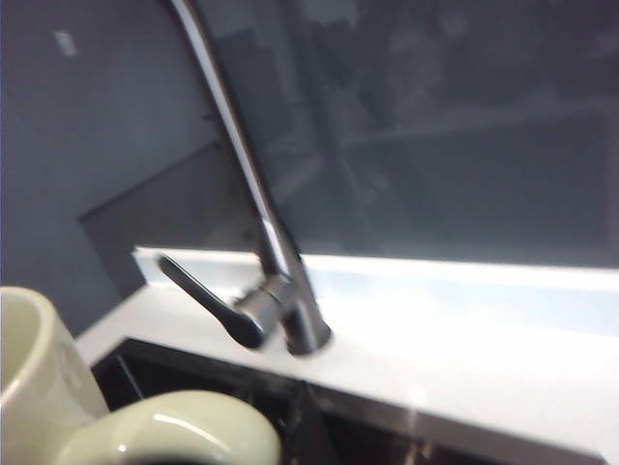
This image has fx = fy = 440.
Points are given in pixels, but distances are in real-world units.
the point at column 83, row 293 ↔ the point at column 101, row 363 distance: 312 mm
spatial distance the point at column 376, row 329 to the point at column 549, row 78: 264 mm
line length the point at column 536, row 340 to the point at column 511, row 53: 229 mm
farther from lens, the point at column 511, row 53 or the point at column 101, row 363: the point at column 101, row 363
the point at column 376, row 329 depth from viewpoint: 439 mm
